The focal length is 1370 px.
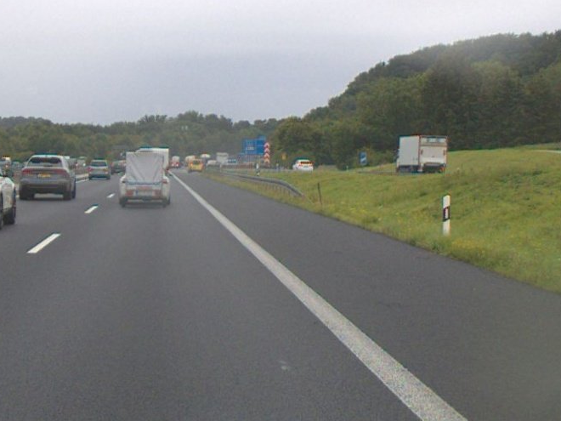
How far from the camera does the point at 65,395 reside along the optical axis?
30.0 feet

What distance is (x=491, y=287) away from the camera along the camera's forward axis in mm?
17496

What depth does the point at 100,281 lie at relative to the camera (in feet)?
57.7

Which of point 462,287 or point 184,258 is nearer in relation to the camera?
point 462,287

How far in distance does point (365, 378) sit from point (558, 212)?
79.8 ft

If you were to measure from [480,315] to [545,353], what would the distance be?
2.72m

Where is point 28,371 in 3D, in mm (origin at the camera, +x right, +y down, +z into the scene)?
(-1869, 1135, 10124)

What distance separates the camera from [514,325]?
13.5 meters

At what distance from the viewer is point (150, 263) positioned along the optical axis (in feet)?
69.1

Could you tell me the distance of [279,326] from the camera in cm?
1315

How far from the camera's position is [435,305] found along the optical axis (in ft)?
50.6

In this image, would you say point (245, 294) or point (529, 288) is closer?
point (245, 294)

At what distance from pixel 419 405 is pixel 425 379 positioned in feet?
3.35

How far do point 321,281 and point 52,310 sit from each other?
4896mm

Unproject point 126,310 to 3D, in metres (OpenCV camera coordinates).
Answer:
(-1.63, 1.00, 14.46)

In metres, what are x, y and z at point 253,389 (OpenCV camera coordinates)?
(-0.19, 1.17, 9.46)

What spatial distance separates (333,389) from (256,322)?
3785 millimetres

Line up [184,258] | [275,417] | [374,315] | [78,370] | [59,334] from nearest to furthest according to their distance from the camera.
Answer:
[275,417] → [78,370] → [59,334] → [374,315] → [184,258]

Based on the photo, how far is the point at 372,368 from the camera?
10.6 meters

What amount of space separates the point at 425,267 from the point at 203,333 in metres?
8.50

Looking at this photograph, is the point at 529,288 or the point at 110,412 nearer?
the point at 110,412

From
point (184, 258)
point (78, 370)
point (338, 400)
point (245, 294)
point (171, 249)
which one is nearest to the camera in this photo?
point (338, 400)

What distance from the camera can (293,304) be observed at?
50.6 feet
